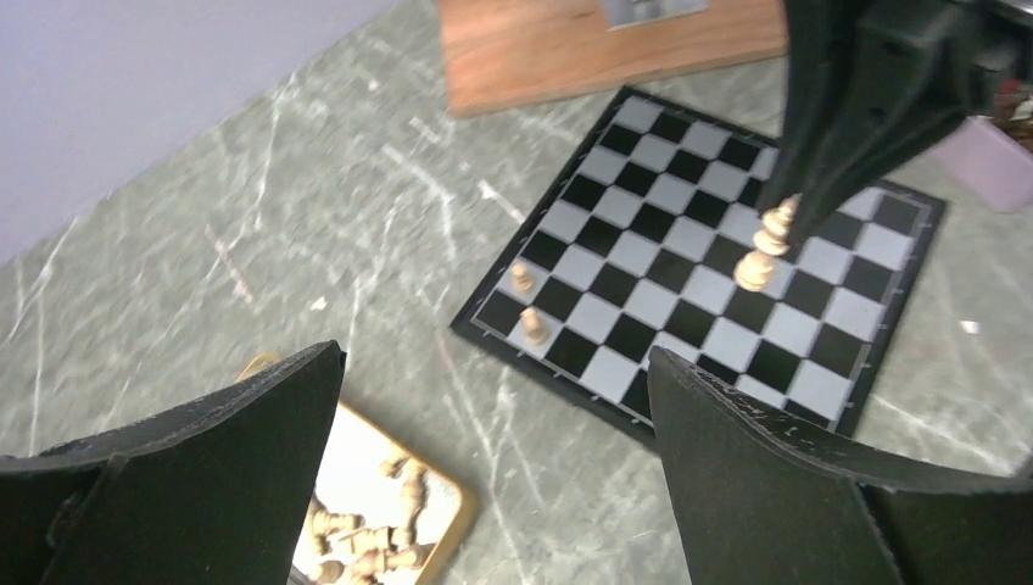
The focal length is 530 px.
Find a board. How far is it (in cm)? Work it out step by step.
Position in the image: (629, 244)
Opposite edges: (531, 213), (882, 359)
Size in the image = √((882 - 531)² + (359 - 213)²) = 380 px
True size ≈ 27.9 cm
Depth = focal length × true size / size in the image = 530 × 27.9 / 380 = 38.9 cm
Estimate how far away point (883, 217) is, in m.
0.40
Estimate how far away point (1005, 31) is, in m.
0.16
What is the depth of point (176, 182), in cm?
53.3
